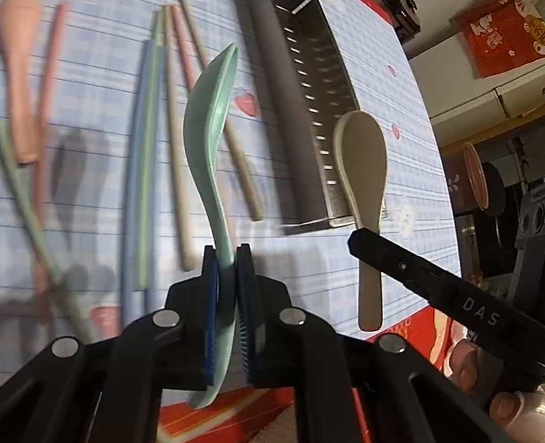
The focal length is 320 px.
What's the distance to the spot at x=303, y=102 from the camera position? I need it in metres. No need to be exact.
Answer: Depth: 0.26 m.
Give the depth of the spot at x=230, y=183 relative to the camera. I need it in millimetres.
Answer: The camera is 244 mm from the spot at x=230, y=183.
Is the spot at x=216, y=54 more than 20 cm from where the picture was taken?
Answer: Yes
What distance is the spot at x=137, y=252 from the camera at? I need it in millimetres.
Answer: 185 mm from the camera.
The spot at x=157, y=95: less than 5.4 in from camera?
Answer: No
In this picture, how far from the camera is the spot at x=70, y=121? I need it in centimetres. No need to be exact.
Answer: 17 cm from the camera.
